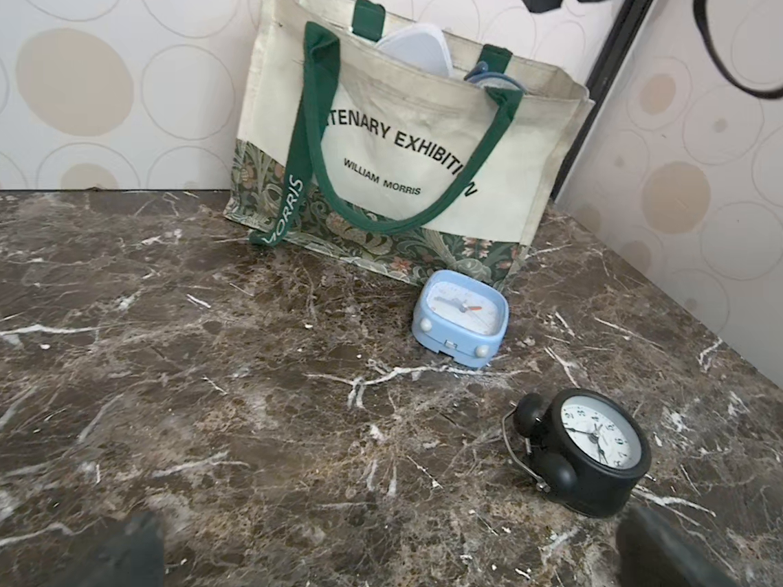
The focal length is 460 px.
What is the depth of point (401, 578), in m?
0.294
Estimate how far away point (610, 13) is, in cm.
75.0
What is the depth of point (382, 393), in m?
0.403
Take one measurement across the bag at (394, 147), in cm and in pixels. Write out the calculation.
True size ≈ 31.8 cm
Opposite edges: (244, 100), (548, 197)
Size in pixels = √((548 - 244)² + (197 - 100)²) = 319 px
